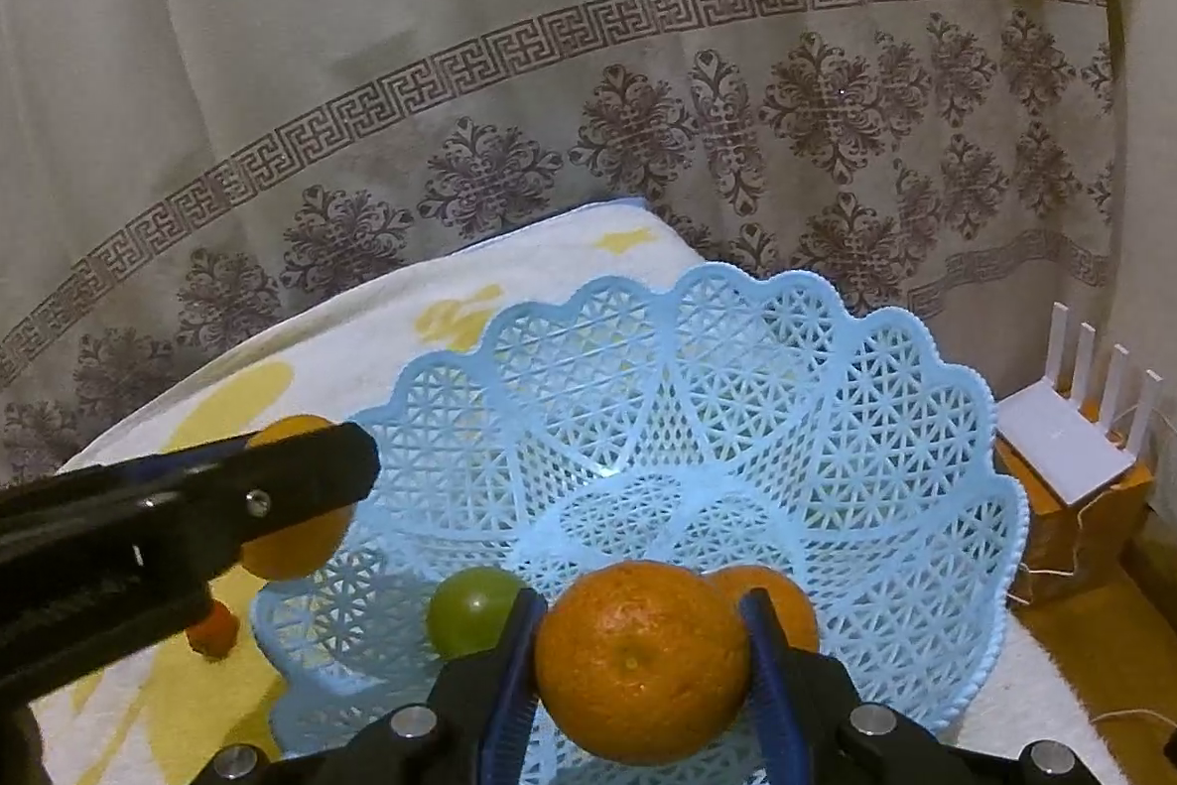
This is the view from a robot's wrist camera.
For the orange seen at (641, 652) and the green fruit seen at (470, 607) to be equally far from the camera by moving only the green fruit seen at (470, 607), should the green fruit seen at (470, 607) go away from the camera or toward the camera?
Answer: Toward the camera
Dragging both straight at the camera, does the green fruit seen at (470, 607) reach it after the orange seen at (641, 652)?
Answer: Yes
